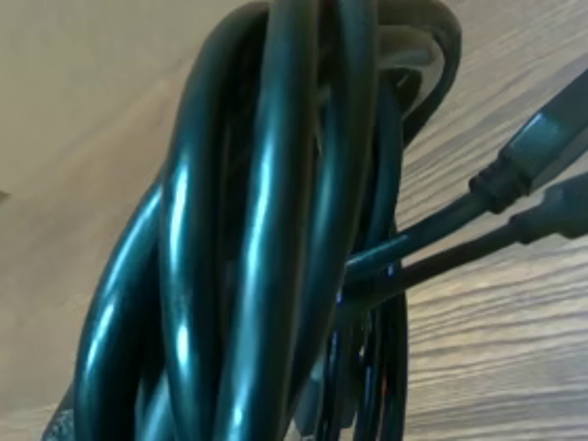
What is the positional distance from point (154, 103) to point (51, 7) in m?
0.165

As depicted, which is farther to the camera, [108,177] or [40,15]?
[108,177]

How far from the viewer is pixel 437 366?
0.425 meters

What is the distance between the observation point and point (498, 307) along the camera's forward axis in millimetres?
409

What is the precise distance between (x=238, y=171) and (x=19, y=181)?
3.540 feet

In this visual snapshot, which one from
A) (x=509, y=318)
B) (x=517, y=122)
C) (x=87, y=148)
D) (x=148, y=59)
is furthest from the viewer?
(x=87, y=148)

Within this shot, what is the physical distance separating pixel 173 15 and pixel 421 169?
388mm

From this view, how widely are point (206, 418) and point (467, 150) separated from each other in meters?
0.425

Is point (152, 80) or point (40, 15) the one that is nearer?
point (40, 15)

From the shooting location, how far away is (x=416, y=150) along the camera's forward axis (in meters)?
0.489

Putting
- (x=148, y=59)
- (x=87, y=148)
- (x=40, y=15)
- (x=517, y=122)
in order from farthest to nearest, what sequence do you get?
1. (x=87, y=148)
2. (x=148, y=59)
3. (x=40, y=15)
4. (x=517, y=122)

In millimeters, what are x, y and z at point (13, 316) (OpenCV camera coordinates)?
(-381, 131, 894)

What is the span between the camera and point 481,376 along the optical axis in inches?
15.87

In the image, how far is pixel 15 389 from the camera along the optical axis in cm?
81.2

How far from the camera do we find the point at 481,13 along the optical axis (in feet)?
1.602

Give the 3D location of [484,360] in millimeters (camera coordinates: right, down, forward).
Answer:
(103, 76, 405)

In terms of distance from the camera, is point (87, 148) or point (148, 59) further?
point (87, 148)

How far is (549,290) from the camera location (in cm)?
39.2

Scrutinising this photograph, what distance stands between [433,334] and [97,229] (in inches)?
19.24

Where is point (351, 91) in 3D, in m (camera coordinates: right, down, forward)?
(0.006, -0.014, 0.074)

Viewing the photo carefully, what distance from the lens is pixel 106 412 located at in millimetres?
61

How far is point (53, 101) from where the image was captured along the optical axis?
869 mm

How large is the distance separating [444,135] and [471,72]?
47mm
